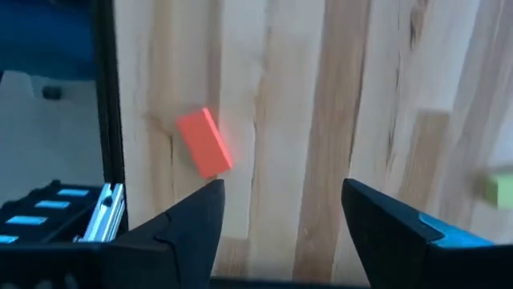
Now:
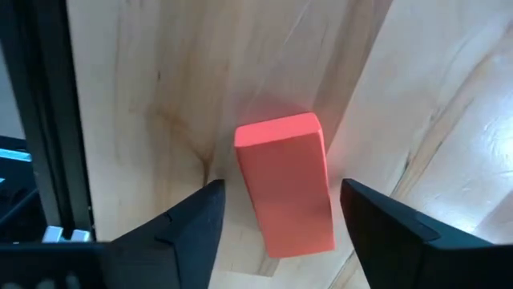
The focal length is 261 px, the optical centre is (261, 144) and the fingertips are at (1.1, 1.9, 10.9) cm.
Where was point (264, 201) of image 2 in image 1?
[193, 145]
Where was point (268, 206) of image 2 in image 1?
[196, 148]
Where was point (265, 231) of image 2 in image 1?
[197, 162]
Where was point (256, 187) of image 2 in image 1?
[189, 142]
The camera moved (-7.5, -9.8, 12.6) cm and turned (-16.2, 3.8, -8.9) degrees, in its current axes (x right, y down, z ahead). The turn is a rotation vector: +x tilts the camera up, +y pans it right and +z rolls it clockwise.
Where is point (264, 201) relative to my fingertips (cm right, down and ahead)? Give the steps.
In image 1: (193, 145)
Lens distortion: small
Without the rotation = (193, 145) rotated by (16.2, -3.8, 8.9) degrees = (177, 56)
Parallax in y = 56 - 201 = -145 px
Pixels from centre = 56 - 144 = -88 px
Depth = (focal length * move down - pixels from centre * move ahead) / parallax = (261 * (-9.8) - (-88) * 12.6) / (-145) = (-2557.8 - (-1108.8)) / (-145) = -1449 / (-145) = 10.0 cm
Right of the camera = (x - centre x) * depth / focal length = (264 - 261) * 10.0 / 261 = 0.1 cm
Down from the camera = (y - centre y) * depth / focal length = (201 - 144) * 10.0 / 261 = 2.2 cm
Offset = (right, down, depth) - fingertips = (0.1, 2.2, 10.0) - (1.1, 1.9, 10.9) = (-1.0, 0.3, -0.9) cm
Between the fingers? yes
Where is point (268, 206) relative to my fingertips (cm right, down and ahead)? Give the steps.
In image 1: (196, 148)
Lens distortion: small
Without the rotation = (196, 148) rotated by (16.2, -3.8, 8.9) degrees = (180, 60)
Parallax in y = 60 - 206 = -146 px
Pixels from centre = 60 - 144 = -84 px
Depth = (focal length * move down - pixels from centre * move ahead) / parallax = (261 * (-9.8) - (-84) * 12.6) / (-146) = (-2557.8 - (-1058.4)) / (-146) = -1499.4 / (-146) = 10.3 cm
Right of the camera = (x - centre x) * depth / focal length = (268 - 261) * 10.3 / 261 = 0.3 cm
Down from the camera = (y - centre y) * depth / focal length = (206 - 144) * 10.3 / 261 = 2.4 cm
Offset = (right, down, depth) - fingertips = (0.3, 2.4, 10.3) - (1.1, 1.9, 10.9) = (-0.8, 0.5, -0.6) cm
Between the fingers? yes
